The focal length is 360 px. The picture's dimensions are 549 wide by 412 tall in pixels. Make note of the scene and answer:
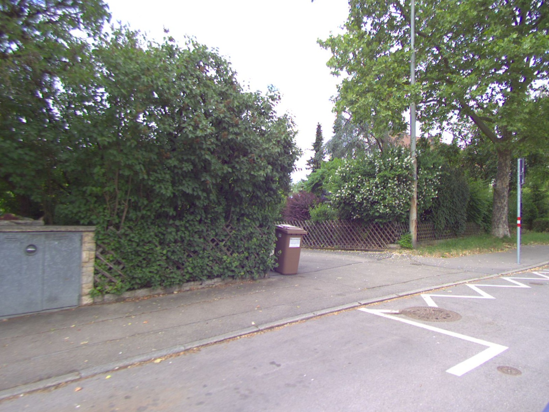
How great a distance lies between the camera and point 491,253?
452 inches

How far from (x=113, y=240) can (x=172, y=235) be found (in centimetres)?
91

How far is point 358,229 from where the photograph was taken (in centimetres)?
1342

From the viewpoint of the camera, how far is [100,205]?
18.0 feet

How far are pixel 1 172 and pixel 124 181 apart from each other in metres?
1.56

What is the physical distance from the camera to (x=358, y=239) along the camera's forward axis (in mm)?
13244

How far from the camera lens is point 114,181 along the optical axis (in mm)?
5383

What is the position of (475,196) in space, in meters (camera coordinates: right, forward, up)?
(10.38, 18.21, 0.48)

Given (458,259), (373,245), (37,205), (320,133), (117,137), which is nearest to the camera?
(117,137)

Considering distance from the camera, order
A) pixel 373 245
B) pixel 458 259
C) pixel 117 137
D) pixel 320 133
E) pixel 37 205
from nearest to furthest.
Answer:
pixel 117 137 → pixel 37 205 → pixel 458 259 → pixel 373 245 → pixel 320 133

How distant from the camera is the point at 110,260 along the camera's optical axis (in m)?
5.60

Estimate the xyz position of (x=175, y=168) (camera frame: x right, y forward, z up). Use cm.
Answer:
(-157, 579, 58)

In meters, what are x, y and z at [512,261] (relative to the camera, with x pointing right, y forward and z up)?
(6.89, 10.14, -1.53)

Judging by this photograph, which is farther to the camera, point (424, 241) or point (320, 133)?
point (320, 133)

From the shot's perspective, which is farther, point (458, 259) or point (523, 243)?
point (523, 243)

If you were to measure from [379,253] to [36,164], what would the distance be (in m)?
9.58

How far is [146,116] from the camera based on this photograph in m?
5.20

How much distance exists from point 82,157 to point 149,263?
1.89m

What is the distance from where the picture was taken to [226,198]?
268 inches

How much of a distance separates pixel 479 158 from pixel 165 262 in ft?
76.1

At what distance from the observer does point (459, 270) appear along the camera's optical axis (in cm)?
879

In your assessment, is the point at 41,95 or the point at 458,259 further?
the point at 458,259

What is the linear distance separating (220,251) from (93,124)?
304 centimetres
